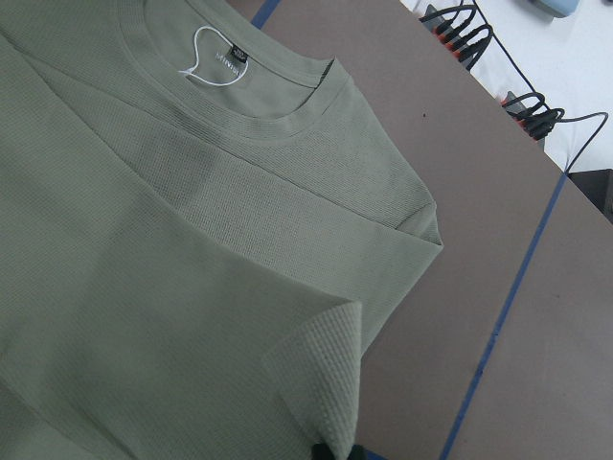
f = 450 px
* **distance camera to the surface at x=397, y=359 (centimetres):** 44.7
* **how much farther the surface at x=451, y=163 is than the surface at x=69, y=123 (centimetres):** 16.0
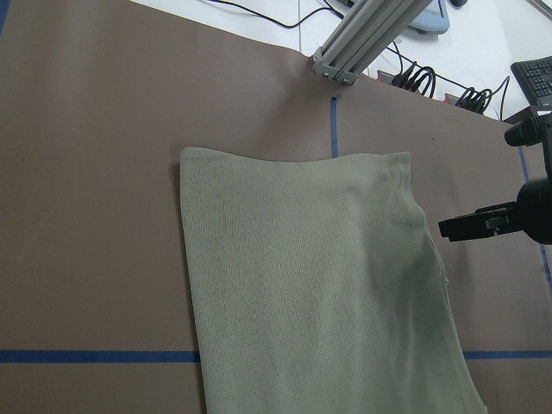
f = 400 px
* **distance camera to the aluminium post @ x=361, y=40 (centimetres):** 50.4
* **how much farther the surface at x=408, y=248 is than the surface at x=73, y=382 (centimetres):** 20.1
